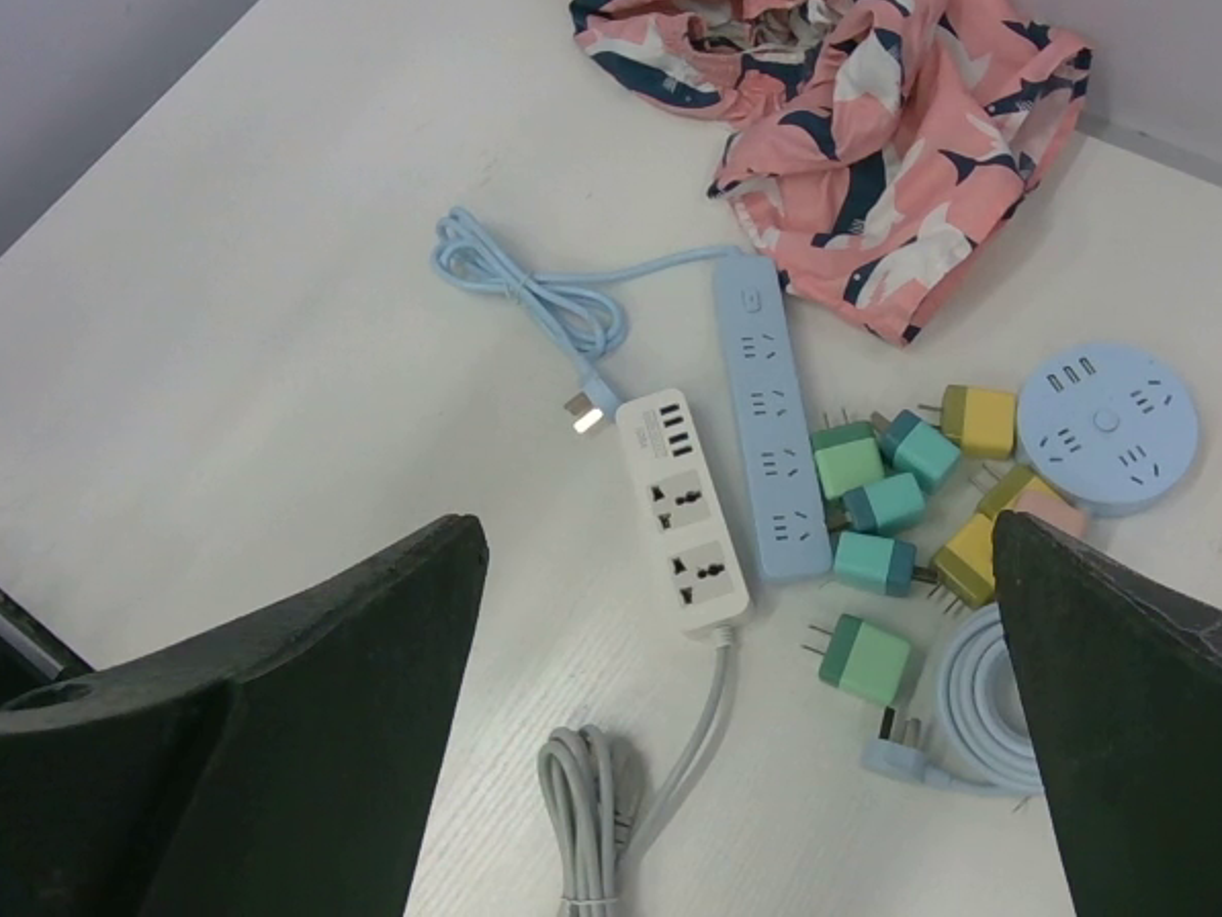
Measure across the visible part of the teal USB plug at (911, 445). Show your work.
True size ≈ 6.2 cm
Endpoints: (872, 416), (951, 475)
Size in pixels = √((951 - 872)² + (475 - 416)²) = 99 px
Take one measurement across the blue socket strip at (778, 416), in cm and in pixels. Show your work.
True size ≈ 4.4 cm
Endpoints: (736, 423), (803, 412)
Size in pixels = √((803 - 736)² + (423 - 412)²) = 68 px
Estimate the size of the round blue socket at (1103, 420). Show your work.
True size ≈ 10.7 cm
Endpoints: (1045, 362), (1171, 488)
Size in pixels = √((1171 - 1045)² + (488 - 362)²) = 178 px
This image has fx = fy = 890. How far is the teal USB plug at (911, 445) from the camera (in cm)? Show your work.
Depth = focal length × true size / size in pixels = 890 × 6.2 / 99 = 55.7 cm
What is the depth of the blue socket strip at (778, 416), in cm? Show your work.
Depth = focal length × true size / size in pixels = 890 × 4.4 / 68 = 57.6 cm
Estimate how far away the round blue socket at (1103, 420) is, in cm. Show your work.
Depth = focal length × true size / size in pixels = 890 × 10.7 / 178 = 53.5 cm
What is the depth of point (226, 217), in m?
0.73
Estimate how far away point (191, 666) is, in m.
0.08
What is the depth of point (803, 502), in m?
0.55
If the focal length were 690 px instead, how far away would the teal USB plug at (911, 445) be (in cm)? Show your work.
Depth = focal length × true size / size in pixels = 690 × 6.2 / 99 = 43.2 cm
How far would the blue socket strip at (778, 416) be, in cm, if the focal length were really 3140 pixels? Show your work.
Depth = focal length × true size / size in pixels = 3140 × 4.4 / 68 = 203.2 cm
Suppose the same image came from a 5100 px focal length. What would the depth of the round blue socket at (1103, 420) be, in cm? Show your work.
Depth = focal length × true size / size in pixels = 5100 × 10.7 / 178 = 306.6 cm
